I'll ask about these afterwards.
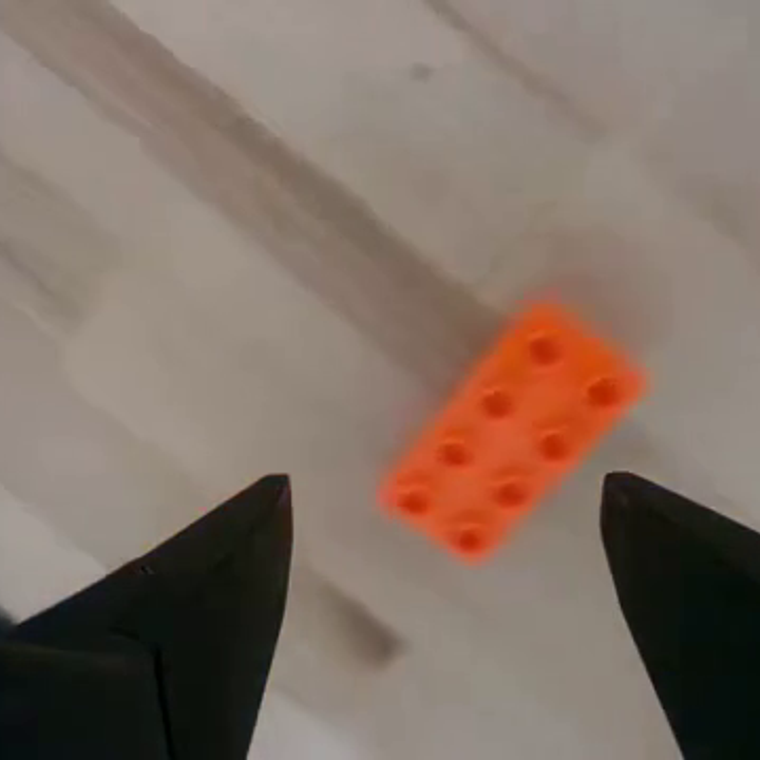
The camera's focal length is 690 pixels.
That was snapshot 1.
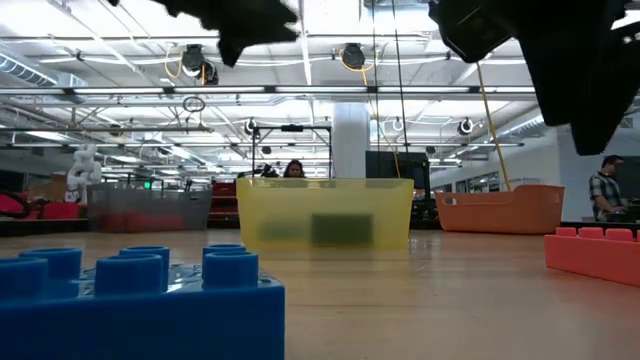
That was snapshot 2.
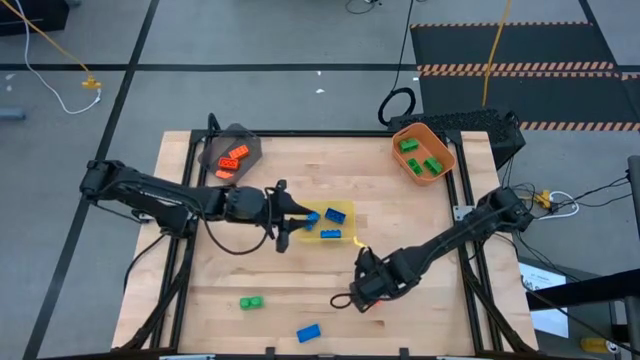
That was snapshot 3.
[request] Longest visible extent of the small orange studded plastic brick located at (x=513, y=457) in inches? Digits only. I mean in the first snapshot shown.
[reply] 2.5
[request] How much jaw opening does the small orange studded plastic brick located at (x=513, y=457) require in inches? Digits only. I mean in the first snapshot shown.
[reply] 1.3
